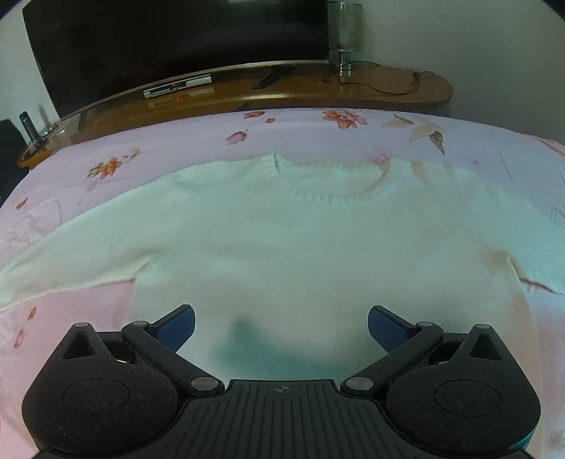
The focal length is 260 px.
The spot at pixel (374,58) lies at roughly 837 mm from the camera.
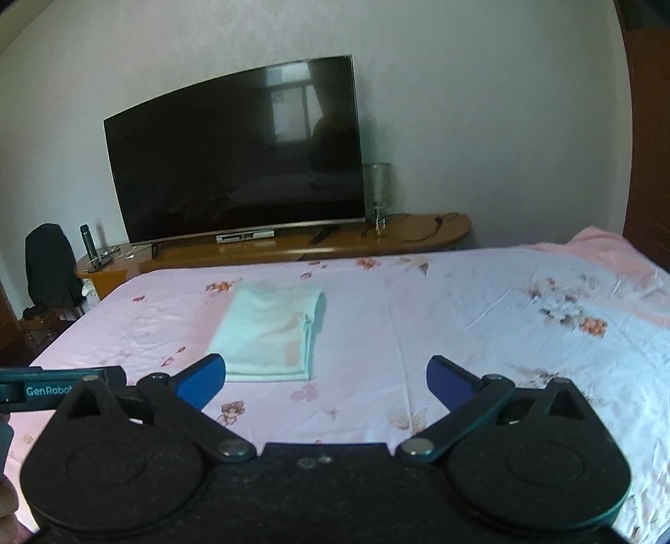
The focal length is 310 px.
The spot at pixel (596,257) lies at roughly 718 mm from the camera.
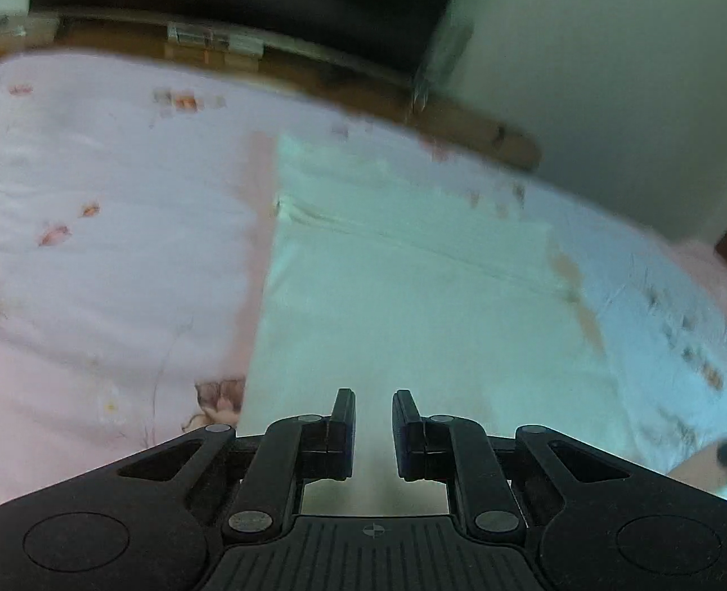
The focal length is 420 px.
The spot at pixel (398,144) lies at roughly 624 mm from the camera.
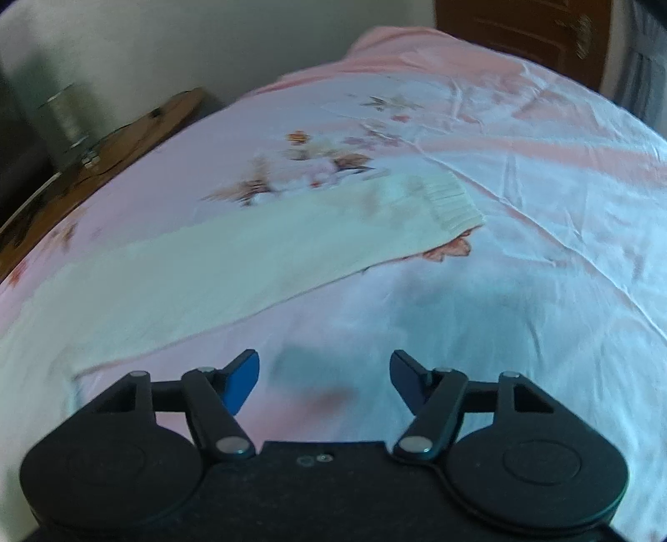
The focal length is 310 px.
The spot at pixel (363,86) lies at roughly 427 mm from the camera.
